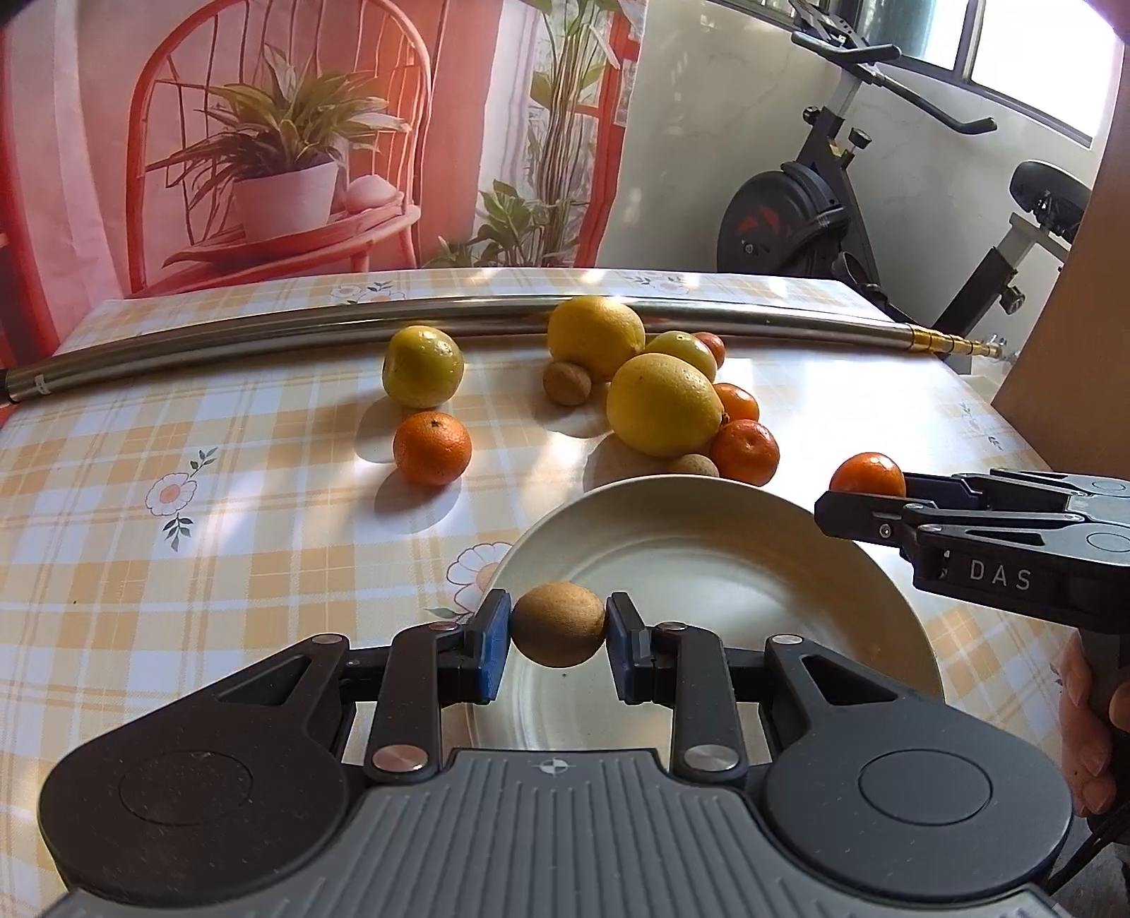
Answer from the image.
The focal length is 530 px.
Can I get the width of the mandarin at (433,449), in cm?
approximately 3.8 cm
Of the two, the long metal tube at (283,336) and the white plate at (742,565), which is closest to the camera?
the white plate
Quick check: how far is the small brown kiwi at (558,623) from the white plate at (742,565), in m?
approximately 0.134 m
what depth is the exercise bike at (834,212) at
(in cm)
approximately 97.3 cm
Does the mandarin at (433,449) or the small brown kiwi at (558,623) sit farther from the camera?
the mandarin
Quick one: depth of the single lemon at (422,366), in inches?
approximately 10.6 in
